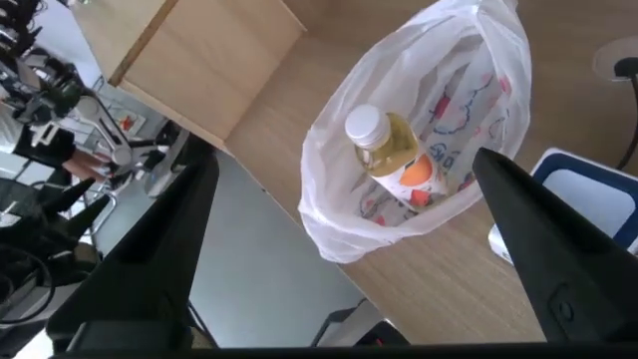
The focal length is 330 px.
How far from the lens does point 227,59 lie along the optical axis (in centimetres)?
69.6

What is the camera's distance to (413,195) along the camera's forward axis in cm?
38.0

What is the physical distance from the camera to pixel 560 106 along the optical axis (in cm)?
39.0

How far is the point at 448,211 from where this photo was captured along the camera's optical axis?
1.186ft

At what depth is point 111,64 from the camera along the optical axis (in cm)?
61.6

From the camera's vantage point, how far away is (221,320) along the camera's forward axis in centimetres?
153.2

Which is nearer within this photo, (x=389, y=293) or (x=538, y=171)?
(x=538, y=171)

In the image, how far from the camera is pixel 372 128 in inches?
11.61

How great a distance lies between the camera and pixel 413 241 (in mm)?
416

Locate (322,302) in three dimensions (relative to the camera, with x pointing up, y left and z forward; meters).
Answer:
(-0.495, -0.014, 1.282)

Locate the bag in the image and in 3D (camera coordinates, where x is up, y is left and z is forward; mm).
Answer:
(339, 219), at (-49, -24, 374)

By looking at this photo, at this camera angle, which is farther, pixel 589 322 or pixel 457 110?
pixel 457 110

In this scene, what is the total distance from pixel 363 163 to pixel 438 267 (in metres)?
0.16

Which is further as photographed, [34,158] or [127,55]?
[34,158]

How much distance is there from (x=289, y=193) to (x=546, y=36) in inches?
17.50

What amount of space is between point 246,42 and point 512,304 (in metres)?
0.66

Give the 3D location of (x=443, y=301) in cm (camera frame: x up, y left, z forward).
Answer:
(-14.2, -14.1, 36.8)

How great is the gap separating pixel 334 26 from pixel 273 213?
1095 millimetres
